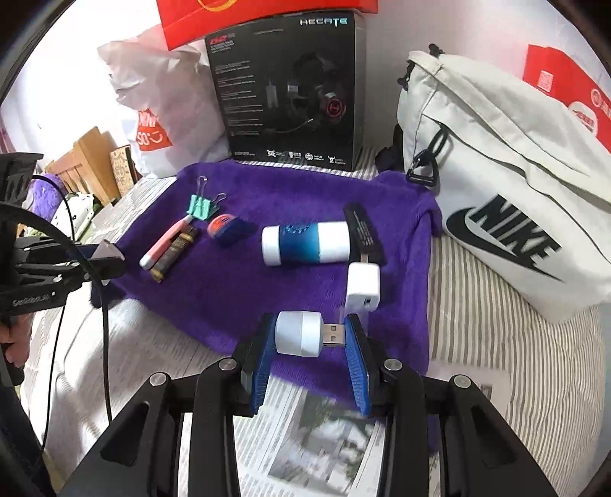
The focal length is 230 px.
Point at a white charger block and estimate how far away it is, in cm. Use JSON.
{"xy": [362, 284], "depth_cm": 17.4}
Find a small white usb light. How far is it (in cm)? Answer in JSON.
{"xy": [299, 332], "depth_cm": 10.5}
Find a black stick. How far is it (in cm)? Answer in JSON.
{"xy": [362, 229], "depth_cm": 22.9}
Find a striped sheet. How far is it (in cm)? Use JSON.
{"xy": [477, 306], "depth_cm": 18.4}
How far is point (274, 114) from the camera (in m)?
0.28
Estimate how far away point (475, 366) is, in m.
0.15
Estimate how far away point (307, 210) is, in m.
0.27
